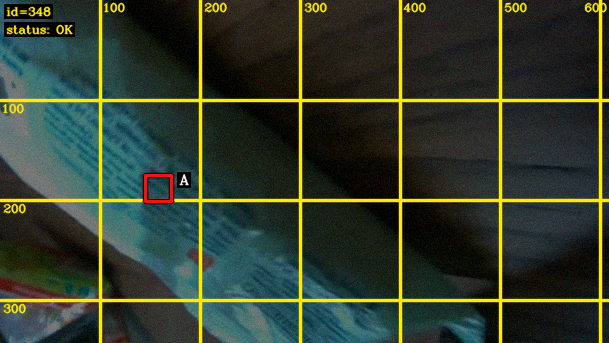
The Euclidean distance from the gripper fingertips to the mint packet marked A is 4.5 cm.
